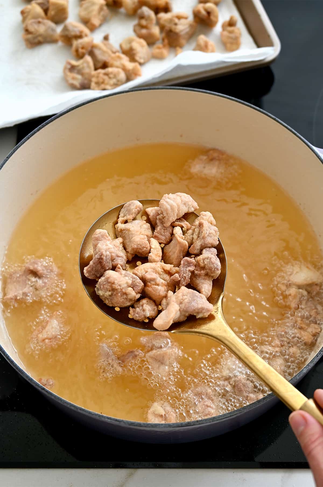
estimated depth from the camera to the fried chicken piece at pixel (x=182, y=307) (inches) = 20
